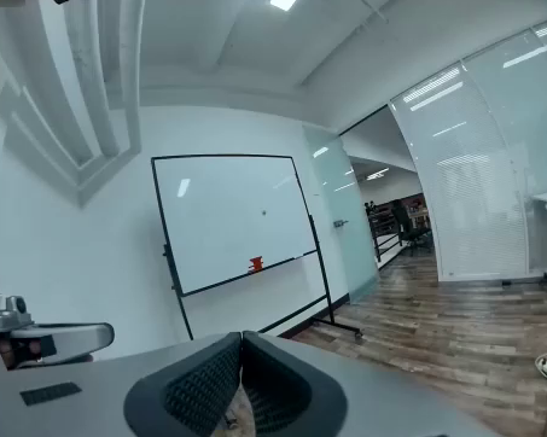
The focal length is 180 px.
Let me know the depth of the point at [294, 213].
I'd estimate 157.0 centimetres.
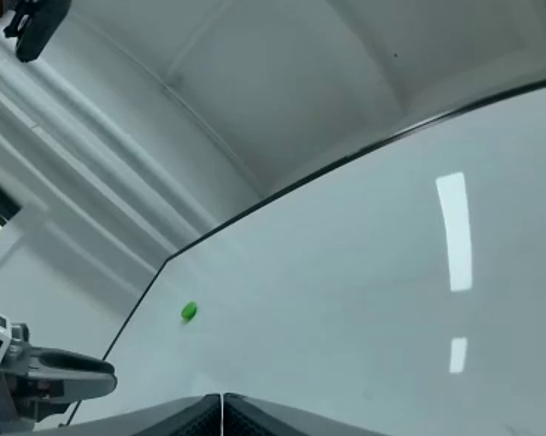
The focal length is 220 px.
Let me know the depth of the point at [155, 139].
I'd estimate 152.7 centimetres.
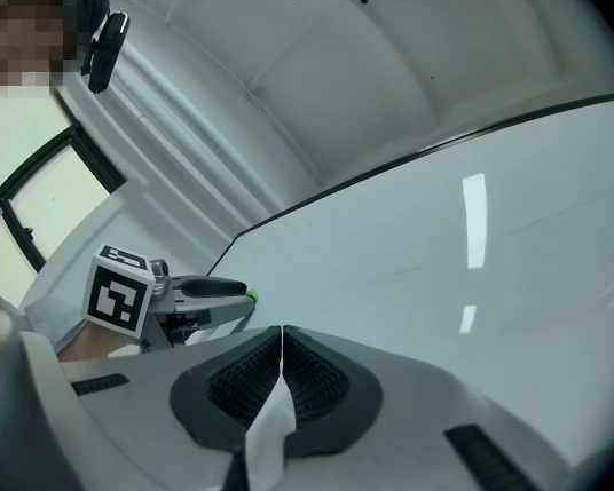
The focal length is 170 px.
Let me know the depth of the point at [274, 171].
I'd estimate 153.5 centimetres.
